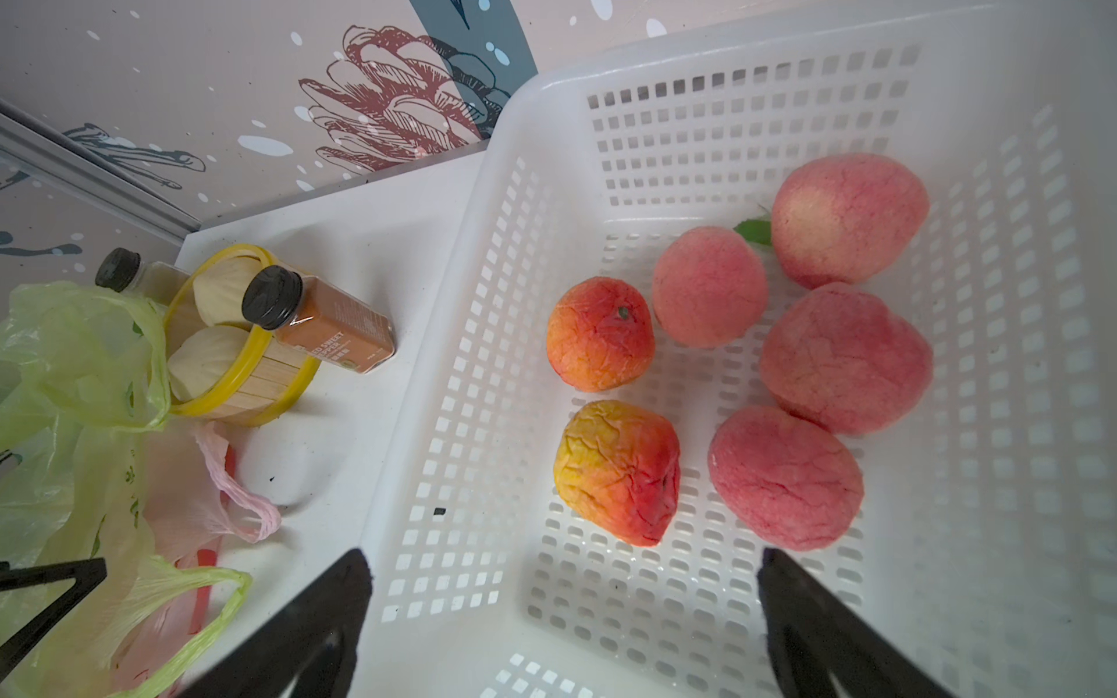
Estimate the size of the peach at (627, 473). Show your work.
Physical span ≈ 6.7 cm
Edges: (559, 448), (678, 492)
Span in pixels = √((678 - 559)² + (492 - 448)²) = 127 px
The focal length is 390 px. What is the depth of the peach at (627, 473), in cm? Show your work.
Distance = focal length × physical span / span in pixels = 390 × 6.7 / 127 = 20.6 cm
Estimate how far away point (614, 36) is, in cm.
35.1
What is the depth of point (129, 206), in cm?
56.4
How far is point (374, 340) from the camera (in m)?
0.337
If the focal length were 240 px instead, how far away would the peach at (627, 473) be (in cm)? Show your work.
Distance = focal length × physical span / span in pixels = 240 × 6.7 / 127 = 12.7 cm
